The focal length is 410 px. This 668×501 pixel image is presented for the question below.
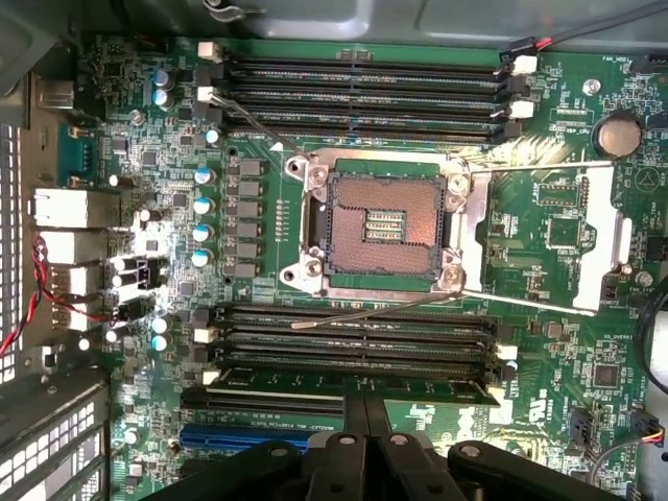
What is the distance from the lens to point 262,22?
0.198 m

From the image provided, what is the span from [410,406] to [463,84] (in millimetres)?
168

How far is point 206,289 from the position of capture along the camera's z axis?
0.709 ft

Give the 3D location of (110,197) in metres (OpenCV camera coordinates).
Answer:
(-0.112, -0.029, 0.205)

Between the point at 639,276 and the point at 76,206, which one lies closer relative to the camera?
the point at 76,206

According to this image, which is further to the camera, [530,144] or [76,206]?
[530,144]

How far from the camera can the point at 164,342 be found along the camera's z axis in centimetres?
21.1

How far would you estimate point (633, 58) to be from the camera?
200mm

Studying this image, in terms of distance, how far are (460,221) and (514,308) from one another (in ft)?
0.179

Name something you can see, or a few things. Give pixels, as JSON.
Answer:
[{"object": "ram", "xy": [344, 387]}]

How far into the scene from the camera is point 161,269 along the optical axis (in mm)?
216

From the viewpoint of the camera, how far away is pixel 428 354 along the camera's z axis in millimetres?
212

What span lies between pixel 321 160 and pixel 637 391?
204 mm

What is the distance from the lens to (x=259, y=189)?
0.206 meters

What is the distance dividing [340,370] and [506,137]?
0.460 feet

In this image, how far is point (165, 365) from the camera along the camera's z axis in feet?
0.722

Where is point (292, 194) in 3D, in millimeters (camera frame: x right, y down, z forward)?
(-21, -31, 211)
